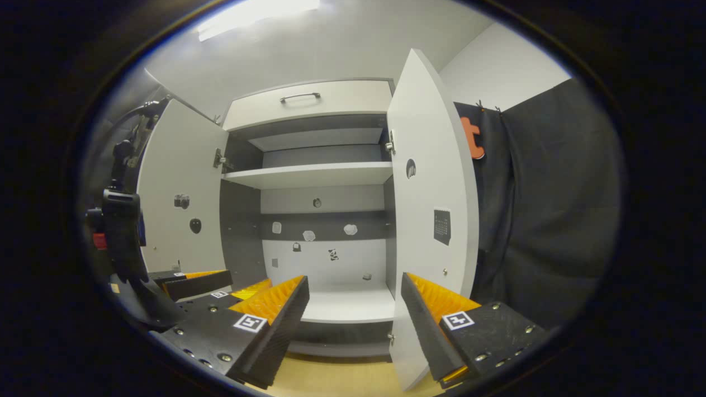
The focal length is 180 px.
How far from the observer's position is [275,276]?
631mm

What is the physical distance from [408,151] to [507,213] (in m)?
0.681

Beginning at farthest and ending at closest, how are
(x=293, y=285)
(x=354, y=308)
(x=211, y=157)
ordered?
(x=354, y=308) > (x=211, y=157) > (x=293, y=285)

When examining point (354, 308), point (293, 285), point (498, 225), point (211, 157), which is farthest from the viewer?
point (498, 225)

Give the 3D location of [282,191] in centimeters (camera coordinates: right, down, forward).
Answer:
(-27.0, -3.1, 64.7)

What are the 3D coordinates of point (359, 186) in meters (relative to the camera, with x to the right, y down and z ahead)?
(0.022, -0.049, 0.648)

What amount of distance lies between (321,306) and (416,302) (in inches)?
20.41

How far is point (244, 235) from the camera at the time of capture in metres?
0.522

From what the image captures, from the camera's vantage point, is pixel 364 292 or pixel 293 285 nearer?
pixel 293 285

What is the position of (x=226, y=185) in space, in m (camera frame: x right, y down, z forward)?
(-0.361, -0.045, 0.422)

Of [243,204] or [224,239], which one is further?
[243,204]

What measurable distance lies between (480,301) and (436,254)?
32.11 inches

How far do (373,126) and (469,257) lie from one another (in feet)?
1.452

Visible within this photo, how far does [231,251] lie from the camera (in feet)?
1.433

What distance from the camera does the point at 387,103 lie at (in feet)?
1.282

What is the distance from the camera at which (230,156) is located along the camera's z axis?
421mm

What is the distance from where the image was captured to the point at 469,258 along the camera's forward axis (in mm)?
131

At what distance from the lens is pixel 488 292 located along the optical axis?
1.892ft

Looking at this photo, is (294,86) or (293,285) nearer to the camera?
(293,285)

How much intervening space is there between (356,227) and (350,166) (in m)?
0.333

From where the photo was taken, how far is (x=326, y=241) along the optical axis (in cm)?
63.9

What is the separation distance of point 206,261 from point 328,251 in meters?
0.432

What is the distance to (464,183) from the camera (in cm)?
13.8
